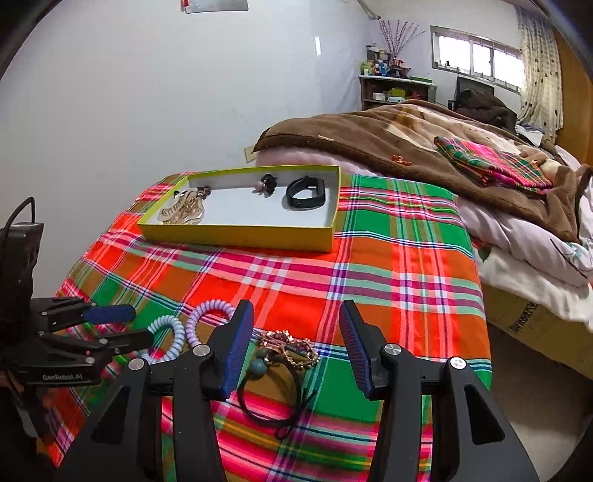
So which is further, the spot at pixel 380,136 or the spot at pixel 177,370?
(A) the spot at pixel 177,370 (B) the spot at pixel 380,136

B

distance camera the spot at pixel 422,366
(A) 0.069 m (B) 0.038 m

A

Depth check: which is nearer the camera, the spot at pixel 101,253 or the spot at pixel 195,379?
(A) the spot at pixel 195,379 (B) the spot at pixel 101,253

A

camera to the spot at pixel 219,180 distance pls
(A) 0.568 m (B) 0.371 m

B

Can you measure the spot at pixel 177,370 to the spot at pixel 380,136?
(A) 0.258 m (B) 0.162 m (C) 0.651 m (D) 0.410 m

C

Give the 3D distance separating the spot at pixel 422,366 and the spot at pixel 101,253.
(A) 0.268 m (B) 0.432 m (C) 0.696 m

B

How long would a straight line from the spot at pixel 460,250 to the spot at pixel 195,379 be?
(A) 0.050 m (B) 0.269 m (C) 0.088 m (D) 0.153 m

B

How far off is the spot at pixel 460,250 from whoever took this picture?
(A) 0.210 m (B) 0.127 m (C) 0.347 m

A

